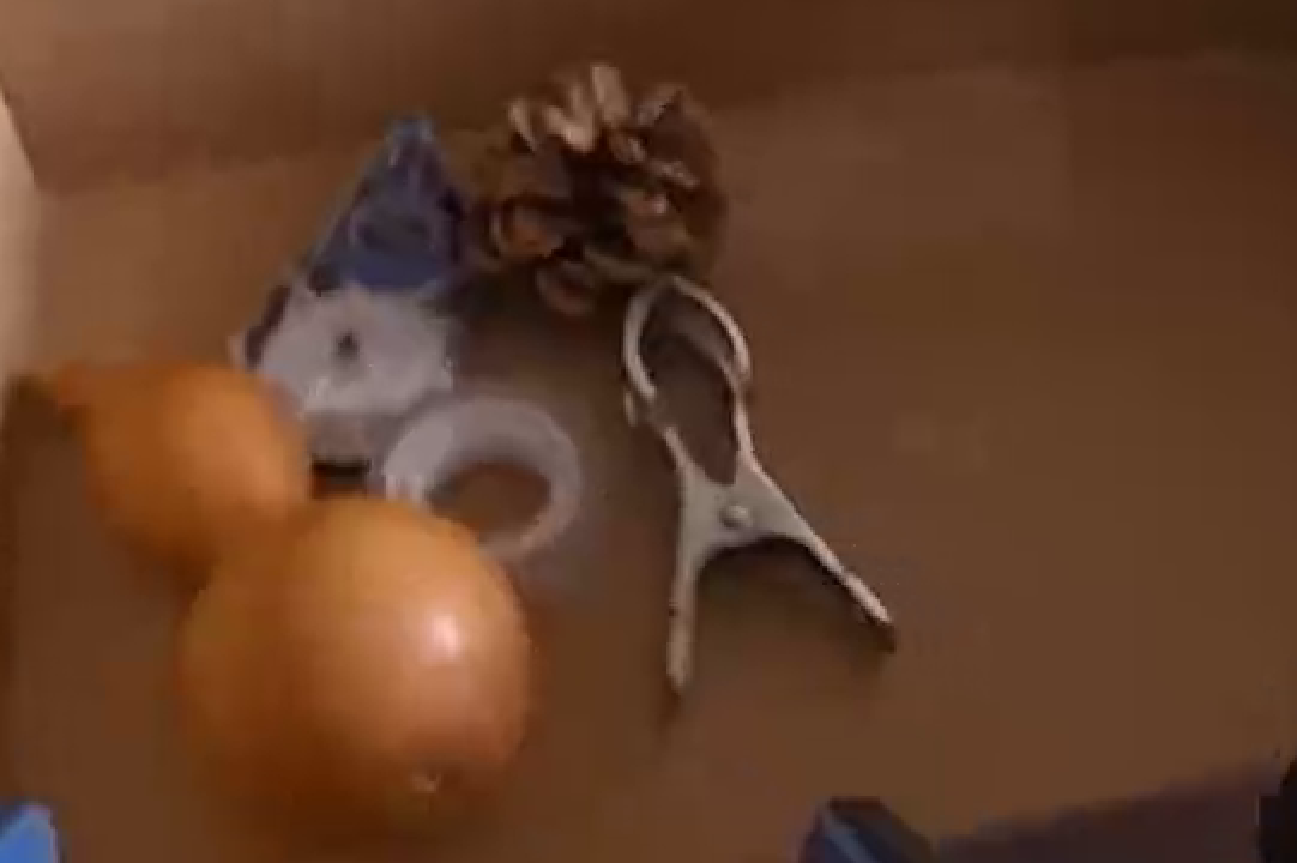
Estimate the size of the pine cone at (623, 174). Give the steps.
Real size ≈ 4.9 cm
Edges: (469, 232), (712, 142)
Size in the image = √((712 - 469)² + (232 - 142)²) = 259 px
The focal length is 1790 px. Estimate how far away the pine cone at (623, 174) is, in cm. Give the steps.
Distance from the camera = focal length · real size / size in the image = 1790 · 4.9 / 259 = 33.9 cm
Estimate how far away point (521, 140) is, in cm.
33.2
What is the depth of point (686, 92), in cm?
33.8
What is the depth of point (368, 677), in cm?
25.8
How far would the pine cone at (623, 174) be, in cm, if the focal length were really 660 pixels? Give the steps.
Distance from the camera = focal length · real size / size in the image = 660 · 4.9 / 259 = 12.5 cm
